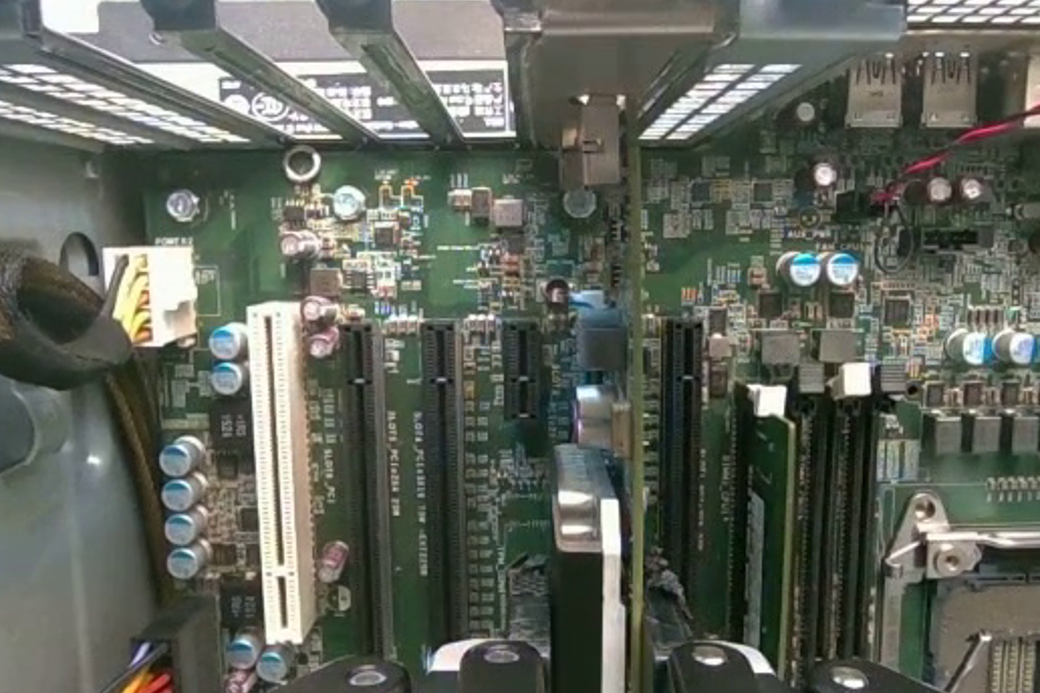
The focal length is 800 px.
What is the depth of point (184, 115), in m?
0.149
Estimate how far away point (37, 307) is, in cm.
15.0
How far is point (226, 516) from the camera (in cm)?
20.9
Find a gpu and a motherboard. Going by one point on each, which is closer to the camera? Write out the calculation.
Gpu: at (587, 561), depth ≈ 13.1 cm
Motherboard: at (514, 287), depth ≈ 20.4 cm
Comparison: 13.1 < 20.4
Closer: gpu
